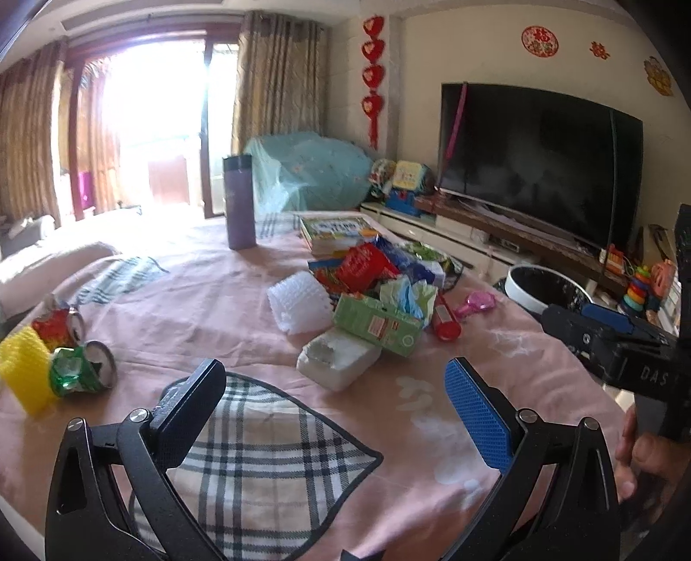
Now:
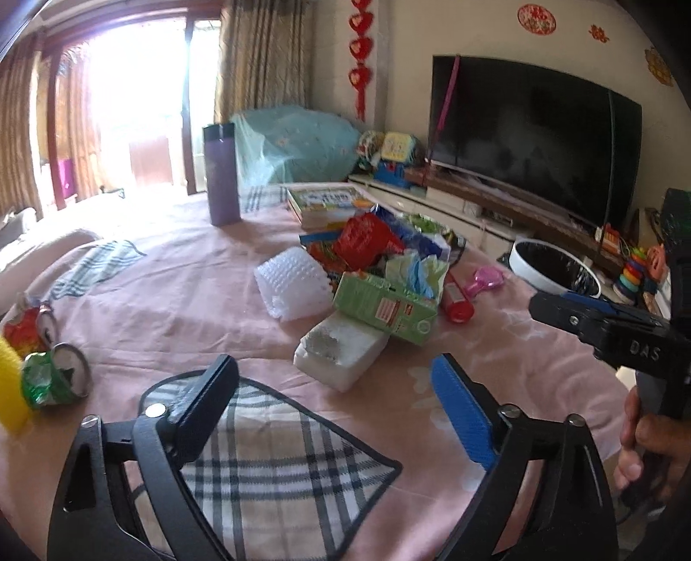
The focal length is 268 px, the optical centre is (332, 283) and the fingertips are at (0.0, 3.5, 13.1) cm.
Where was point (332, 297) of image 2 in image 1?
[332, 314]
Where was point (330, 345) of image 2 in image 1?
[327, 352]
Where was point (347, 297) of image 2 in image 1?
[344, 314]
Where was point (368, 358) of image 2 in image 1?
[360, 365]
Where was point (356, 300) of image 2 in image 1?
[352, 317]
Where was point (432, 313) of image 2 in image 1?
[415, 330]
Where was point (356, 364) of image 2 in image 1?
[347, 368]
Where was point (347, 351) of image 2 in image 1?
[341, 357]
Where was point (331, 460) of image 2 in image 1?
[322, 448]
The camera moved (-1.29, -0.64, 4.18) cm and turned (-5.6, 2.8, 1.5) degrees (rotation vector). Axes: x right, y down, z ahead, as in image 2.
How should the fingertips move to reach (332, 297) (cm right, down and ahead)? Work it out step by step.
In image 1: (332, 314)
Lens distortion: too large to triangulate
Depth by eye: about 24.9 cm
Right of the camera = (x - centre x) * depth / focal length = (332 - 332) * 24.9 / 268 = 0.0 cm
Down from the camera = (y - centre y) * depth / focal length = (297 - 283) * 24.9 / 268 = 1.3 cm
From the fingertips = (right, down, depth) - fingertips = (0.0, 1.3, 24.9) - (0.0, 3.5, 13.1) = (0.0, -2.2, 11.8) cm
Between the fingers? no
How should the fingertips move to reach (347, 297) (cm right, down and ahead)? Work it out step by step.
In image 1: (344, 314)
Lens distortion: small
With the camera's turn undone = (344, 314) rotated by (5.6, -2.8, -1.5) degrees = (331, 287)
Shift in x = 331 - 347 = -16 px
Pixels from centre = 331 - 332 = -1 px
Depth = (focal length * move right - pixels from centre * move ahead) / shift = (268 * (-1.29) - (-1) * 4.18) / (-16) = (-345.72 - (-4.18)) / (-16) = -341.54 / (-16) = 21.3 cm
Right of the camera = (x - centre x) * depth / focal length = (347 - 332) * 21.3 / 268 = 1.2 cm
Down from the camera = (y - centre y) * depth / focal length = (297 - 283) * 21.3 / 268 = 1.1 cm
From the fingertips = (right, down, depth) - fingertips = (1.2, 1.1, 21.3) - (0.0, 3.5, 13.1) = (1.2, -2.4, 8.2) cm
Between the fingers? no
